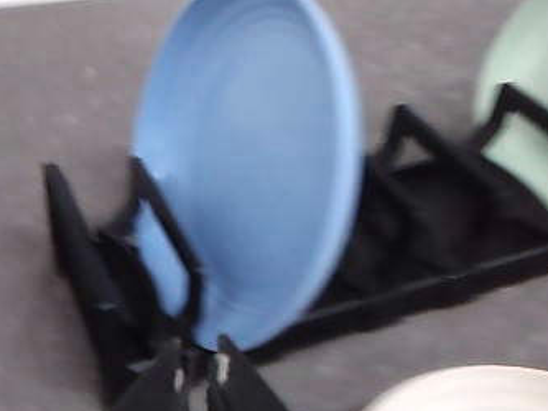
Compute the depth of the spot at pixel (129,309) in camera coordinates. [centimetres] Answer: 42.4 cm
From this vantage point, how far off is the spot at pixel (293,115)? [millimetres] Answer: 378 mm
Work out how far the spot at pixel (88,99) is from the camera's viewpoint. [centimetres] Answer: 62.0 cm
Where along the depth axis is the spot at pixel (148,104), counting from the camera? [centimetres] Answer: 47.0 cm
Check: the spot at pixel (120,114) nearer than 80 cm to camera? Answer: Yep
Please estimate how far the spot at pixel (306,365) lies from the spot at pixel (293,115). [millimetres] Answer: 144 mm
